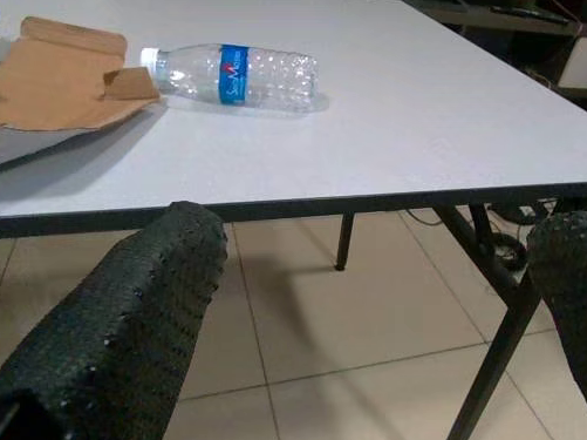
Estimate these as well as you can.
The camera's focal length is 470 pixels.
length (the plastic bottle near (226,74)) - 15.1 cm.
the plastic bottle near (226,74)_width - 5.3 cm.
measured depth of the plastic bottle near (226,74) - 41.3 cm.
